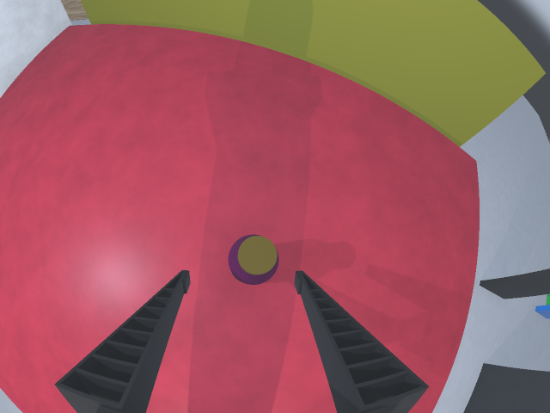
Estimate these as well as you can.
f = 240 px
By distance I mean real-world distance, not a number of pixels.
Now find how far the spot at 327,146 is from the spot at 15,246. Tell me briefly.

Looks like 22.4 inches.

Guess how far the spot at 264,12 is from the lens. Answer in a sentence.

The spot at 264,12 sits about 17.0 inches away.

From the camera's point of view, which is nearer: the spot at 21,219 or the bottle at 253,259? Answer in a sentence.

Pretty sure it's the bottle at 253,259.

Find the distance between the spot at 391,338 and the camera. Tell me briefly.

Around 11.6 inches.

